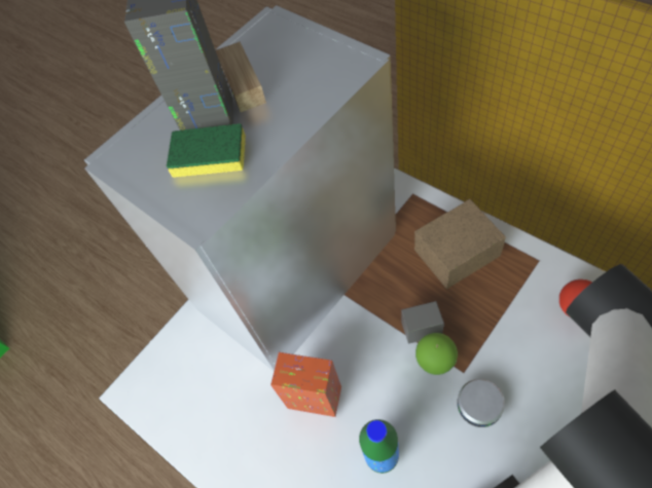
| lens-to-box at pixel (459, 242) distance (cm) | 114.2 |
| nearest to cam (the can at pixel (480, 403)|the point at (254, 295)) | point at (254, 295) |
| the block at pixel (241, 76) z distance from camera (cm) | 81.2 |
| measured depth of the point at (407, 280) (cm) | 120.2 |
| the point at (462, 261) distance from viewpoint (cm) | 111.9 |
